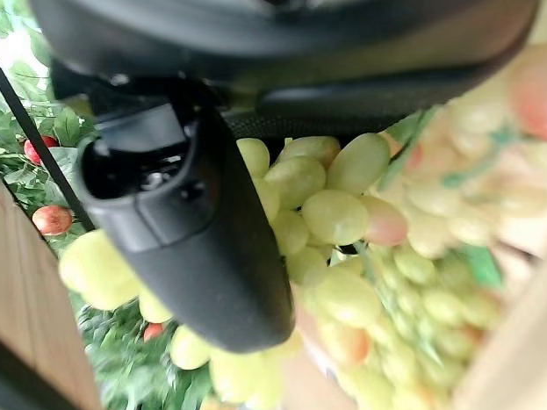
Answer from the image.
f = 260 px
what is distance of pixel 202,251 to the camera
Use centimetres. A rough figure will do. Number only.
6

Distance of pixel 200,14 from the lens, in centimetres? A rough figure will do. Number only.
4

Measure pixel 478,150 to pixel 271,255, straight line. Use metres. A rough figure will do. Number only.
0.13

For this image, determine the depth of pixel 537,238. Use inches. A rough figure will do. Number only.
6

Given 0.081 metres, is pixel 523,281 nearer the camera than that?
No.

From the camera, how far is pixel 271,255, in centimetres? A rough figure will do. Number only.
8

